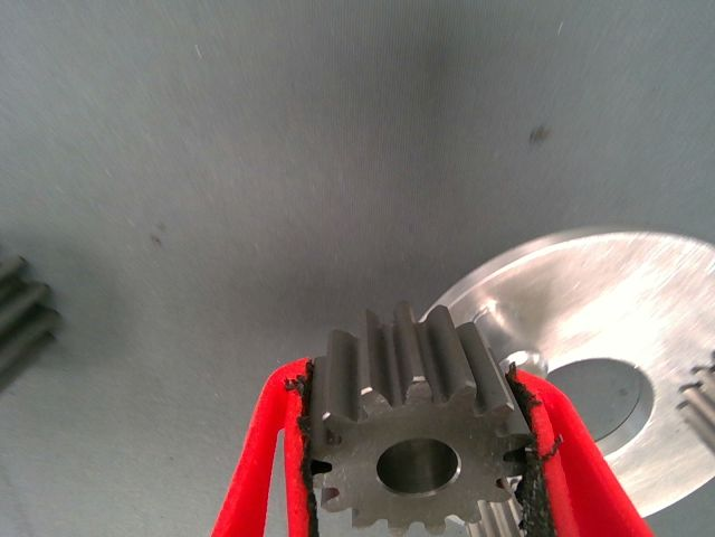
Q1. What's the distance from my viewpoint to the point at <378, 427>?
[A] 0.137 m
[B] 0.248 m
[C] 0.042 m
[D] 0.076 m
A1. [D] 0.076 m

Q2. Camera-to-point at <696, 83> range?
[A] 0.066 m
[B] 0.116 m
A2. [B] 0.116 m

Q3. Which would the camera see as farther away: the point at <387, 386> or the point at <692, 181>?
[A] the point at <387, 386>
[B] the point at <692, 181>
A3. [B] the point at <692, 181>

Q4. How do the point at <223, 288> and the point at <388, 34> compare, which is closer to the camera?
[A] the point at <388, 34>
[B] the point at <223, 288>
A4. [A] the point at <388, 34>

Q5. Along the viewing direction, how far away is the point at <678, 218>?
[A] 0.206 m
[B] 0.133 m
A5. [B] 0.133 m

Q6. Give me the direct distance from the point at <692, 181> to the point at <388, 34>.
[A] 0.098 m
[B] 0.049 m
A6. [A] 0.098 m

